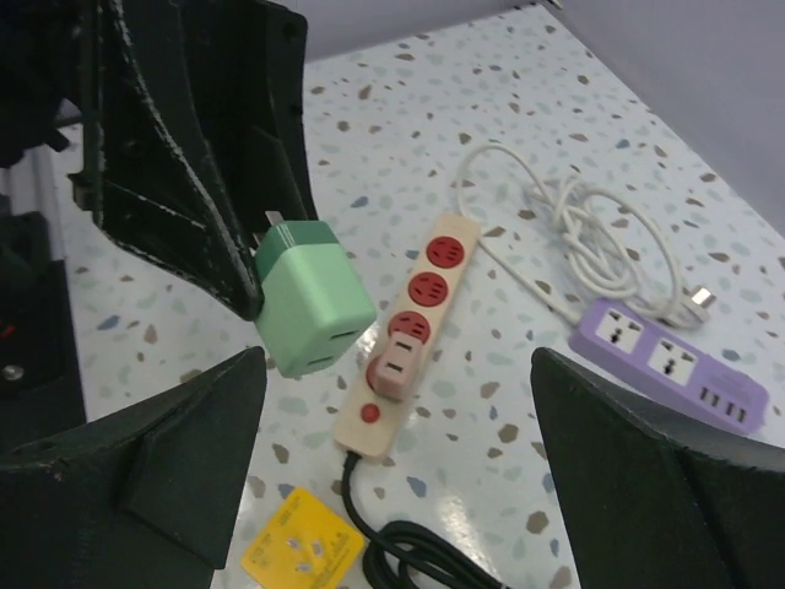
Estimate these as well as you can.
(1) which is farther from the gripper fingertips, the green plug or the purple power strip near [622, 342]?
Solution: purple power strip
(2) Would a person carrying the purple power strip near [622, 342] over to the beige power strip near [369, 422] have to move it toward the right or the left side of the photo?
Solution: left
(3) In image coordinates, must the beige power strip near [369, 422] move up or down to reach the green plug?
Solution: up
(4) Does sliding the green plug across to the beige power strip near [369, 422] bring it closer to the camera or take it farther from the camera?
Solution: farther
